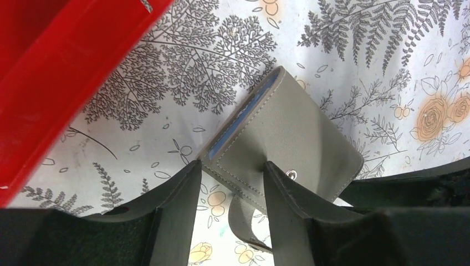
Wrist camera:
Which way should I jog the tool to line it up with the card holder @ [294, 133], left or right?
Pretty sure it's right.

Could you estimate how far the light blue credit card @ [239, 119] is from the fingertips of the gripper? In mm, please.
Around 29 millimetres to the light blue credit card @ [239, 119].

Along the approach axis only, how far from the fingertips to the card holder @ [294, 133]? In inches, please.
0.7 inches along the approach axis.

